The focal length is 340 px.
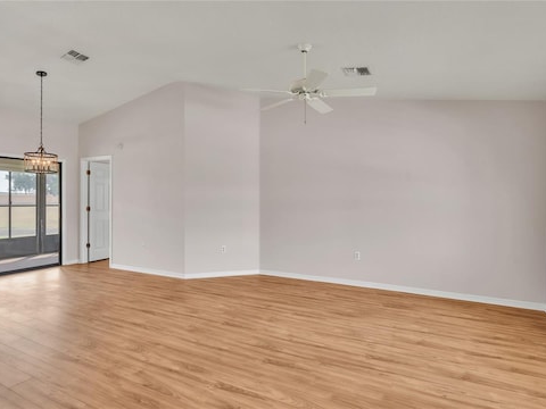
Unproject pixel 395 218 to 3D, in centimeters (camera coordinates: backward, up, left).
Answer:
(-514, -21, -178)

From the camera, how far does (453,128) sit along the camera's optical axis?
4.83m

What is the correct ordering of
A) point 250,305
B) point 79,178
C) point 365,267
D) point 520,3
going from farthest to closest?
point 79,178
point 365,267
point 250,305
point 520,3

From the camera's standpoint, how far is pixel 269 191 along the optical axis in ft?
19.4

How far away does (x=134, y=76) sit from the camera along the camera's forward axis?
492 centimetres

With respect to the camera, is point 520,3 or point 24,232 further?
point 24,232

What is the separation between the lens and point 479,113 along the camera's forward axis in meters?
4.70

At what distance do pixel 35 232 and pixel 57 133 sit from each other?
80.1 inches

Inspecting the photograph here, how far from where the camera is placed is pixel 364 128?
5.30 meters

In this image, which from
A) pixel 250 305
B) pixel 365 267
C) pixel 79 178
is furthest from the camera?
pixel 79 178

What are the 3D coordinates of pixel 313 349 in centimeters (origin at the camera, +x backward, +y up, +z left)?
(-303, -129, -35)

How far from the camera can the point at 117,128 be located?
6.17m

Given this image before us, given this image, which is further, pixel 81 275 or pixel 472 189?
pixel 81 275

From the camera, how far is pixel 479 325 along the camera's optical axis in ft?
12.6

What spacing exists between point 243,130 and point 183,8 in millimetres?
2835

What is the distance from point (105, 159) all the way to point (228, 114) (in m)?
2.77

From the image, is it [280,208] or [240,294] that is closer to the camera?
[240,294]

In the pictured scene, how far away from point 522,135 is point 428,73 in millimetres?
1574

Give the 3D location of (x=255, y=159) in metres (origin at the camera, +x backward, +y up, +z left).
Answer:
(-5.94, 0.80, 0.34)

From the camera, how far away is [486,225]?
4.70 m

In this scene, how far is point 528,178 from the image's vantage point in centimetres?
450

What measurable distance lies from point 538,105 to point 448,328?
2984 mm

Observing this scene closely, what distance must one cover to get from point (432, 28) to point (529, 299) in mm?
3568
